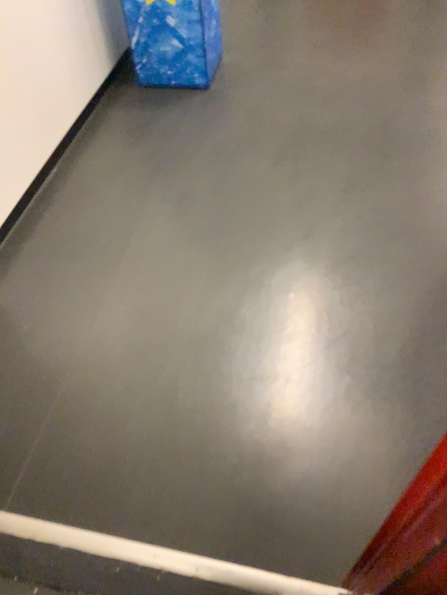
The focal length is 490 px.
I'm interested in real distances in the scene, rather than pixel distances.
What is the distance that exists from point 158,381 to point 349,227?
0.87 m

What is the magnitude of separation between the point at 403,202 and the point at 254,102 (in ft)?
3.02

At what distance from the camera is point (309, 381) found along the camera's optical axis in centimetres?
135

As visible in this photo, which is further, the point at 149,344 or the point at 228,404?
the point at 149,344

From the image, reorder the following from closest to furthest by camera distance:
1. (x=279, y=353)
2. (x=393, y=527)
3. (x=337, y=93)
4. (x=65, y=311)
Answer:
1. (x=393, y=527)
2. (x=279, y=353)
3. (x=65, y=311)
4. (x=337, y=93)

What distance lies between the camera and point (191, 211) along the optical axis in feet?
6.04

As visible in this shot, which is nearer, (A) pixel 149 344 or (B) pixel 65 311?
(A) pixel 149 344

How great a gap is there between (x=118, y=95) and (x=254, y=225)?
46.4 inches

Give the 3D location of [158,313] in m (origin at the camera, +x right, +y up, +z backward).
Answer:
(-0.20, -0.07, -1.53)

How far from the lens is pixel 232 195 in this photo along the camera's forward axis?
74.3 inches

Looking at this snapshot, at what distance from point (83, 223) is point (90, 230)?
0.06m

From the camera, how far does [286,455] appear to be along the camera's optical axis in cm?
122

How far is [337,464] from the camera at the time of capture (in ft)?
3.94

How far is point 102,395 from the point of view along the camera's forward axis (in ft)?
4.47

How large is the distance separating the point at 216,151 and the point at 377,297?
3.19ft

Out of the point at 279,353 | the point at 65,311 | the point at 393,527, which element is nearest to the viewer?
the point at 393,527

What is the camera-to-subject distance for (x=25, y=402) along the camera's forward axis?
1.37 meters

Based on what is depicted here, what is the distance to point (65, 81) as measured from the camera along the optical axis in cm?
200

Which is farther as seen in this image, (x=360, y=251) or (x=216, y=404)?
(x=360, y=251)

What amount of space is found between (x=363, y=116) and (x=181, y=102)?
855 mm

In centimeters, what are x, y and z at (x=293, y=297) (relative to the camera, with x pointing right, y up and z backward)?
(22, -2, -154)

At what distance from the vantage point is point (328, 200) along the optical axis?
1.83m

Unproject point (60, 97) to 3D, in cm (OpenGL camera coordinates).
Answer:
(-66, 79, -198)
